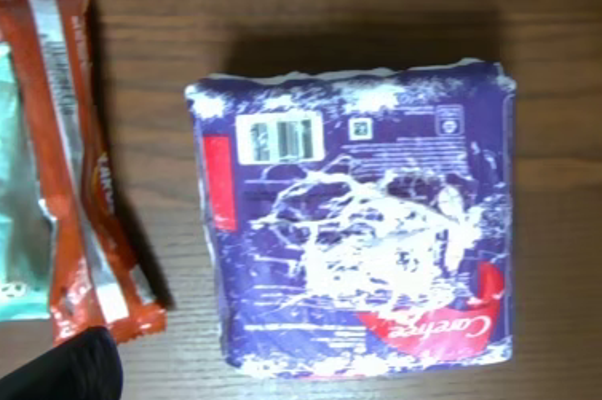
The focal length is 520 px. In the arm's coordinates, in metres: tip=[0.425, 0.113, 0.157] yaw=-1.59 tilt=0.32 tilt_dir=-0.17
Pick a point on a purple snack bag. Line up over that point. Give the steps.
Purple snack bag: at (356, 166)
Spot straight below the gripper: (355, 238)
Error right in the image ≈ 0.001 m
Error up in the image ≈ 0.026 m
Image right, in the arm's axes = (cos(yaw), sin(yaw)) = (cos(-1.59), sin(-1.59)) = (-0.019, -1.000)
Image up, in the arm's axes = (-sin(yaw), cos(yaw)) = (1.000, -0.019)
Move = error right · image right + error up · image up = 0.001 · (-0.019, -1.000) + 0.026 · (1.000, -0.019) = (0.026, -0.001) m
Target = tip + move = (0.425, 0.113) + (0.026, -0.001) = (0.451, 0.112) m
Distance to move = √(0.026² + (-0.001)²) = 0.026 m
Lined up before the move (within 0.02 m)? 0.026 ≥ 0.02, so no
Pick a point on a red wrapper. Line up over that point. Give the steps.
Red wrapper: at (26, 5)
Spot straight below the gripper: (355, 238)
Error right in the image ≈ -0.137 m
Error up in the image ≈ 0.090 m
Image right, in the arm's axes = (cos(yaw), sin(yaw)) = (cos(-1.59), sin(-1.59)) = (-0.019, -1.000)
Image up, in the arm's axes = (-sin(yaw), cos(yaw)) = (1.000, -0.019)
Move = error right · image right + error up · image up = -0.137 · (-0.019, -1.000) + 0.090 · (1.000, -0.019) = (0.093, 0.135) m
Target = tip + move = (0.425, 0.113) + (0.093, 0.135) = (0.518, 0.248) m
Distance to move = √(0.093² + 0.135²) = 0.164 m
Lined up before the move (within 0.02 m)? 0.164 ≥ 0.02, so no
